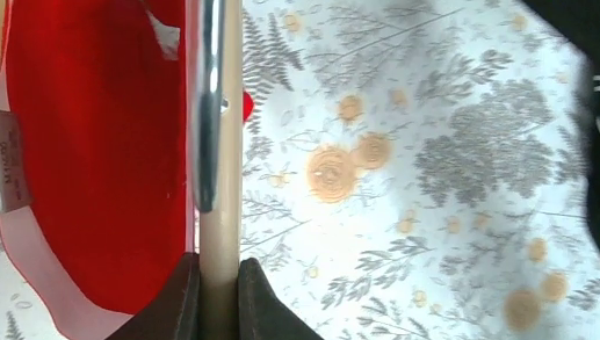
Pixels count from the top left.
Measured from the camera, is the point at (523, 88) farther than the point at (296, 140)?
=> Yes
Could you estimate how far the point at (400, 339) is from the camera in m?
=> 0.419 meters
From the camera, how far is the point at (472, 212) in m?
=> 0.455 meters
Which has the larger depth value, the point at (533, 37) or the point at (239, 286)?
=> The point at (533, 37)
